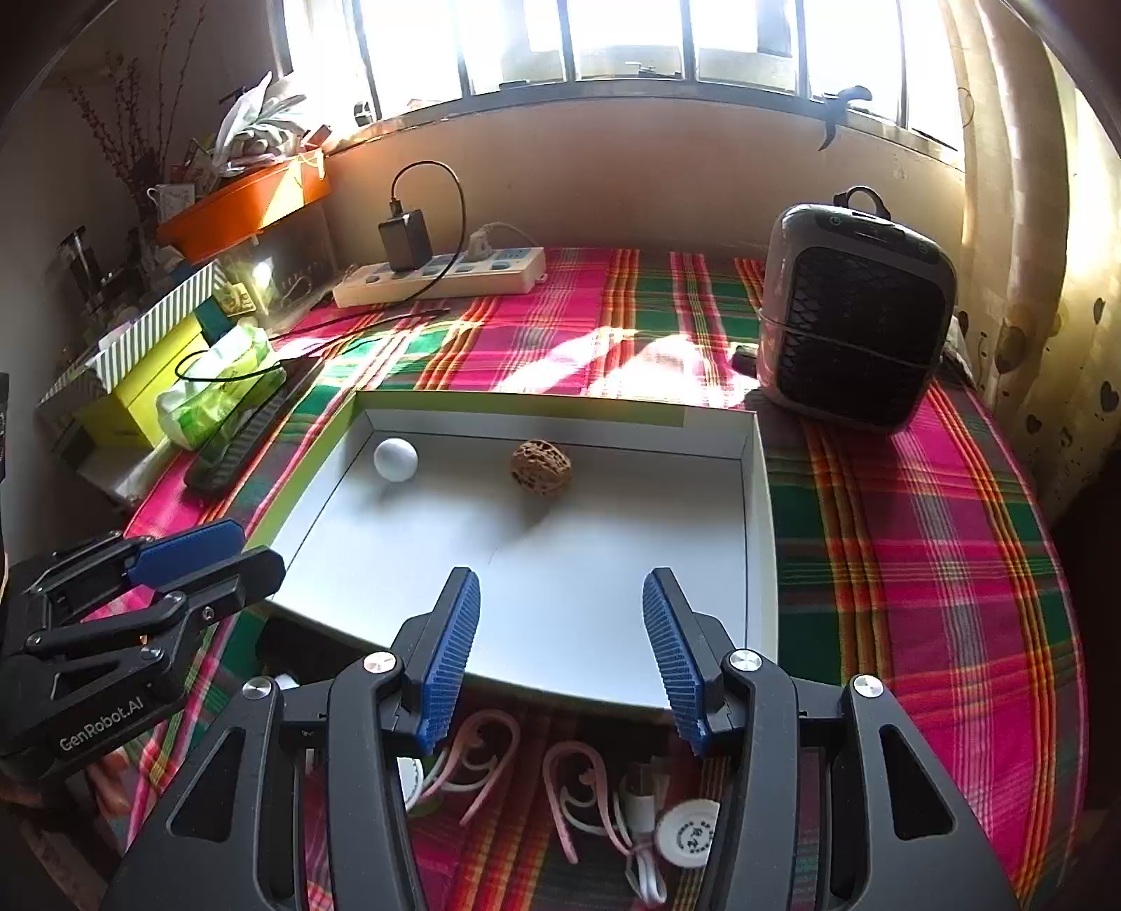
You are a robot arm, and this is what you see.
- To make space for a caption beside the white cap @ (686, 830), away from the white ball, should the image be padded on the right or left edge?
Options: left | right
- right
- From the camera's viewpoint, would 'go right of the white cap @ (686, 830)' be a good hint for finding the white ball?
Options: yes | no
- no
- In a coordinate system for this image where y increases upward, would the white cap @ (686, 830) get a higher y value than the white ball?
Options: no | yes
- no
- With pixel rows counted downward from the top edge, which has the larger row number, the white ball or the white cap @ (686, 830)?
Options: the white cap | the white ball
- the white cap
